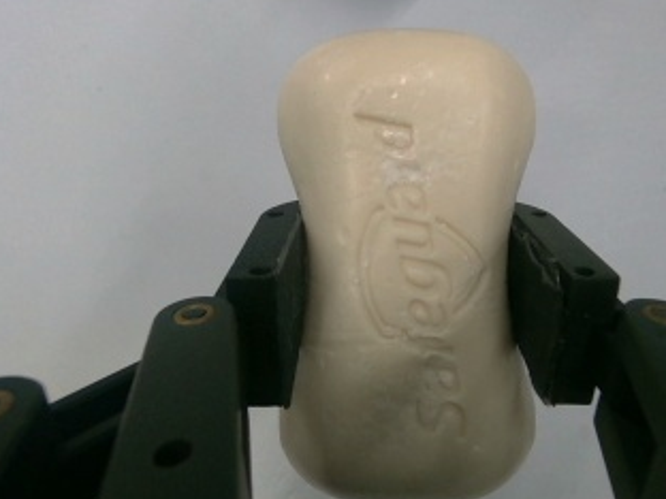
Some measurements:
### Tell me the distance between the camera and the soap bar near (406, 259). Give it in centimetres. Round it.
9

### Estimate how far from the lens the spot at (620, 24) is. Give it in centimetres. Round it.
19

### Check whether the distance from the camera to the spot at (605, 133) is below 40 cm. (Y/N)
Y

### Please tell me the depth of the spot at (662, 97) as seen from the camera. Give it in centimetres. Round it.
18

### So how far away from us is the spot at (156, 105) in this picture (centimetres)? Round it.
21

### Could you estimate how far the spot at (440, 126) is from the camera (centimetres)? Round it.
8

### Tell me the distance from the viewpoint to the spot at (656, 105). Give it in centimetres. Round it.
18

